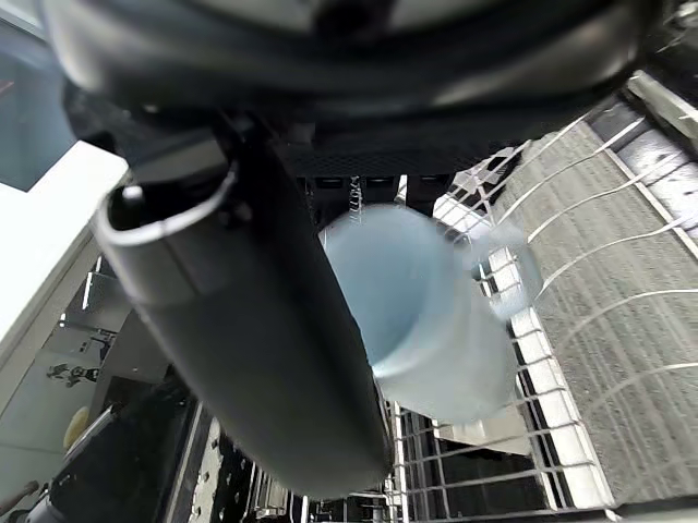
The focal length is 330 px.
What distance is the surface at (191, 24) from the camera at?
3.9cm

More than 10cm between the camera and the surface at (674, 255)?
yes

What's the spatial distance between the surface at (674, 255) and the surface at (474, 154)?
23.1cm

